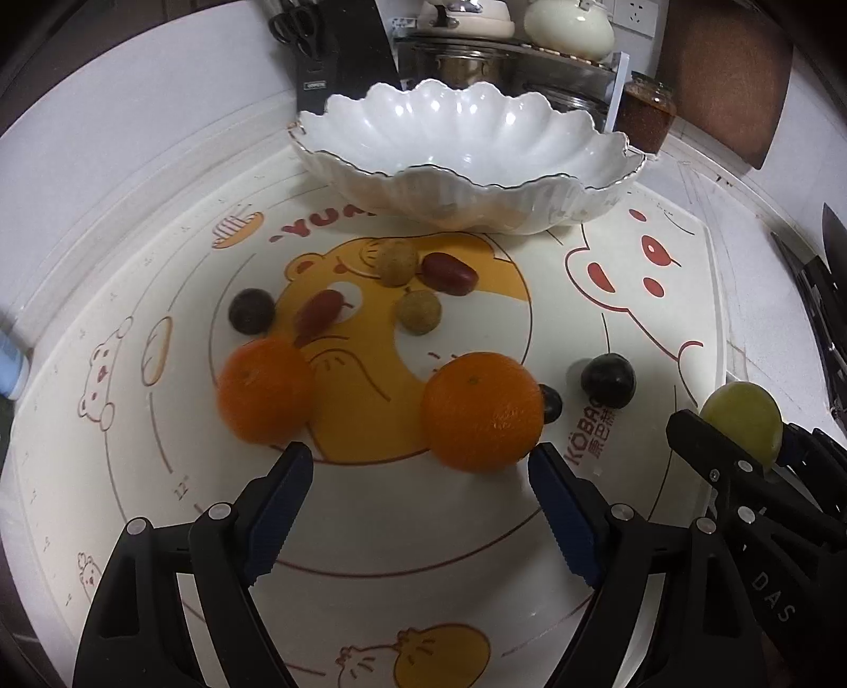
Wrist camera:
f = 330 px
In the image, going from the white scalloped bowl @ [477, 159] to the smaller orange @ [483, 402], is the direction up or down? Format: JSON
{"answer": "down"}
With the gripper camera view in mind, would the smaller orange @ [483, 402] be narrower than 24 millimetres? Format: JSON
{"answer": false}
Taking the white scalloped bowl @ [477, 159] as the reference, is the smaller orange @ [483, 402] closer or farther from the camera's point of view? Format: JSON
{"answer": "closer"}
